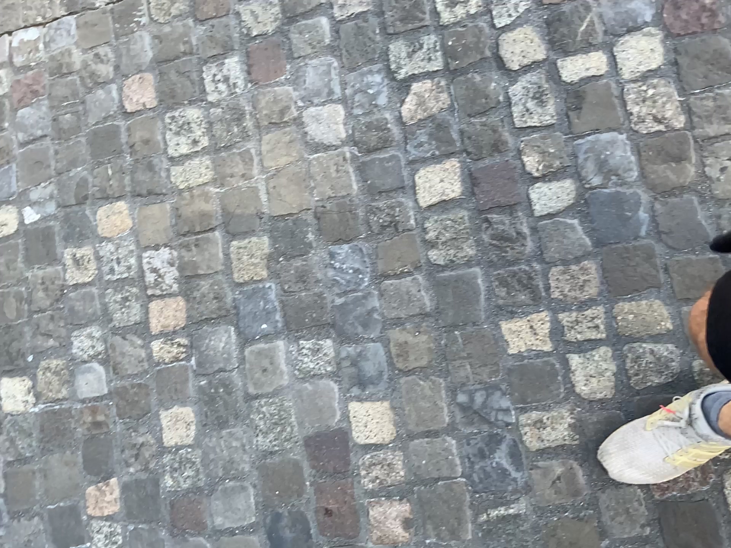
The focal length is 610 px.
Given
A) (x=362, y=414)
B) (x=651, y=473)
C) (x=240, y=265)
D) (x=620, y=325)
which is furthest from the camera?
(x=240, y=265)

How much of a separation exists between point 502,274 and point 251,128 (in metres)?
0.64

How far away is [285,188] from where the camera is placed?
51.5 inches

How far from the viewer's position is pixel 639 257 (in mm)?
1112

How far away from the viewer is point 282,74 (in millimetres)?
1347

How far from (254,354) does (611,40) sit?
95 centimetres

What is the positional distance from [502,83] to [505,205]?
0.25 meters

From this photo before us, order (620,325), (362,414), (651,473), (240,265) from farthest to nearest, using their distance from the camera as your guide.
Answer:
(240,265), (362,414), (620,325), (651,473)

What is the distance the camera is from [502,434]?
1.13 m

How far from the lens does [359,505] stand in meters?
1.18

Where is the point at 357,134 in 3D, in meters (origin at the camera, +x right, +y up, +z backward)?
(-0.01, 0.29, -1.28)

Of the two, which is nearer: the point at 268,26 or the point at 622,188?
the point at 622,188

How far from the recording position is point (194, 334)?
1312 millimetres

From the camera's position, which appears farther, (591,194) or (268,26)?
(268,26)

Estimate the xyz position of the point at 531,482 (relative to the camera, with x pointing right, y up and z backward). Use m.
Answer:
(0.31, -0.38, -1.11)

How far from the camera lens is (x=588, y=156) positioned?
116 centimetres

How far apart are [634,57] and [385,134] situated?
1.64 ft

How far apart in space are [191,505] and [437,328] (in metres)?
0.63

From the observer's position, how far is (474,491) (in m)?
1.13

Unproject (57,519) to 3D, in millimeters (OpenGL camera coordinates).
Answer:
(-675, -542, -1334)

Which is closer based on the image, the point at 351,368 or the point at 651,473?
the point at 651,473

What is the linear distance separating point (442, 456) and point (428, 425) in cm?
6

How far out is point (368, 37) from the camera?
1305 mm
